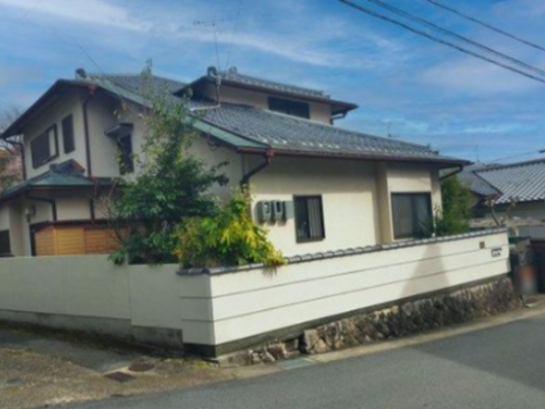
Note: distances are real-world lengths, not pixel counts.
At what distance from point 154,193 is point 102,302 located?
203 cm

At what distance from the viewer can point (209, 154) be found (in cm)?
1097

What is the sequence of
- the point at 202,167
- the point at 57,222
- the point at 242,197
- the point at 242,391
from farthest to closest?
the point at 57,222
the point at 202,167
the point at 242,197
the point at 242,391

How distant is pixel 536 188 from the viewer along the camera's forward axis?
20422 millimetres

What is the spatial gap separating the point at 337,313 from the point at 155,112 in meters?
4.97

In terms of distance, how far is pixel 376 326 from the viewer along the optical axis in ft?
32.0

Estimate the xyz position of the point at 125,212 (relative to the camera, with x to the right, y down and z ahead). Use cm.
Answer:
(-248, 14, 896)

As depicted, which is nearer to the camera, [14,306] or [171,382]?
[171,382]

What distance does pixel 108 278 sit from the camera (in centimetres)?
878

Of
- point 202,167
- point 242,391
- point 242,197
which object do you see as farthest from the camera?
point 202,167

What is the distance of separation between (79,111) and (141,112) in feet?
11.5

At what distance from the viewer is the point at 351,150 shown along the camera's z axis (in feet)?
38.6

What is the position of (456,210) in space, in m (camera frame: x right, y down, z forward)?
(5.49, 0.18, 15.65)

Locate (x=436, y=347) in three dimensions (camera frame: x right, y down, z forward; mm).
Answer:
(2677, 2327, 8581)

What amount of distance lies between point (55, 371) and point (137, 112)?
7.01 meters

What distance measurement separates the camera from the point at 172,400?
5.95 metres

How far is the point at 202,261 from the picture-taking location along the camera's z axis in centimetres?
765

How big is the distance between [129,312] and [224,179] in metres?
3.20

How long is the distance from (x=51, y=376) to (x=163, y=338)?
5.39 feet

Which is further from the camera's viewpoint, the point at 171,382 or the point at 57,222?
the point at 57,222

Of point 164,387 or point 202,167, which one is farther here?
point 202,167

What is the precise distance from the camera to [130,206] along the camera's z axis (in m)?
8.90

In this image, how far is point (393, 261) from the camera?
10.4 metres
